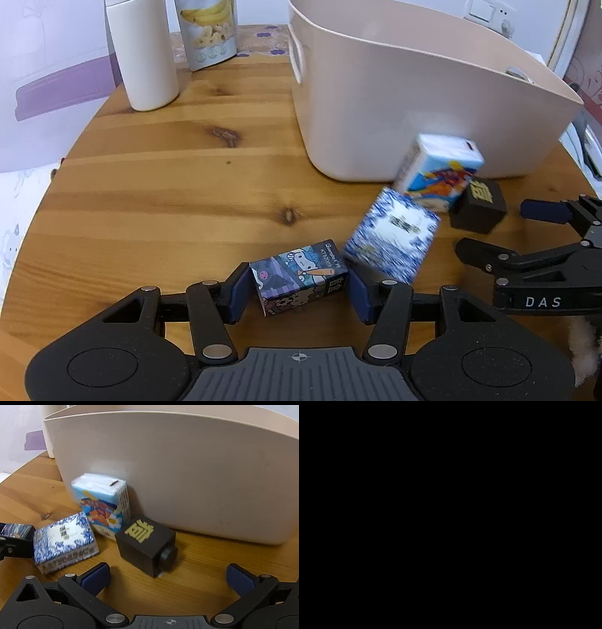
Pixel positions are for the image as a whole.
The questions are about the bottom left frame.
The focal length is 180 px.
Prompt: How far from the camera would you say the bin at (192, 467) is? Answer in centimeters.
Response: 12.5 cm

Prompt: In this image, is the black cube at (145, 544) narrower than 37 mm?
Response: no

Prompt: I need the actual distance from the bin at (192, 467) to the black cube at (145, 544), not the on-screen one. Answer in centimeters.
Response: 6.6 cm

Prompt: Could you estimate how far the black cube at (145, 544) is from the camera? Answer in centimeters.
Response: 13.8 cm

